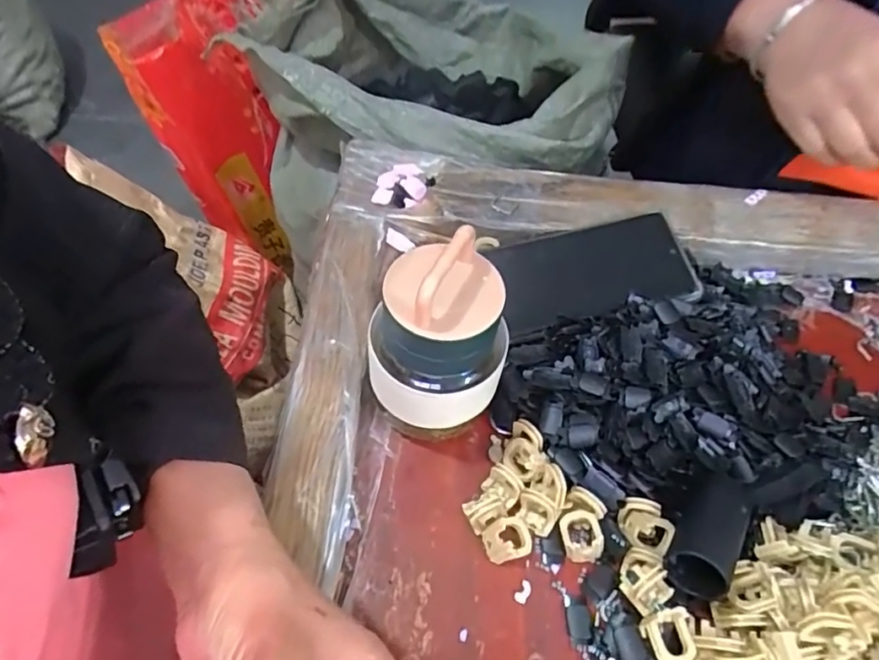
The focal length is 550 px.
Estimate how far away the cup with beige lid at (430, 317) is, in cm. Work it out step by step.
Edge pixels: (458, 228), (458, 427)
Actual span ≈ 10.6 cm
Span in the image = 427 - 228 = 199 px
Distance = focal length · actual span / span in the image = 550 · 10.6 / 199 = 29.3 cm
